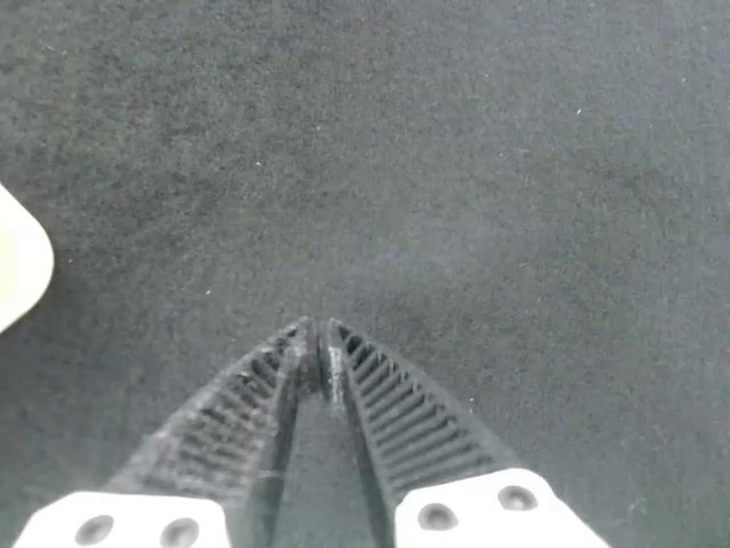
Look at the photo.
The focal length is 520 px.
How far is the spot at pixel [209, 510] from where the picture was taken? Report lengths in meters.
roughly 0.075m
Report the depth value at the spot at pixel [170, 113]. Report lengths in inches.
roughly 6.6in
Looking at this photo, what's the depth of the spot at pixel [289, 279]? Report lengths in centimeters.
roughly 16.5cm
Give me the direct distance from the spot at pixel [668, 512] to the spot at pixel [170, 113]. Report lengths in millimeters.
roughly 211mm
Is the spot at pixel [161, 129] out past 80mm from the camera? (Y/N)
Y
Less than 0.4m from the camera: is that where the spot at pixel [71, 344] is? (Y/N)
Y
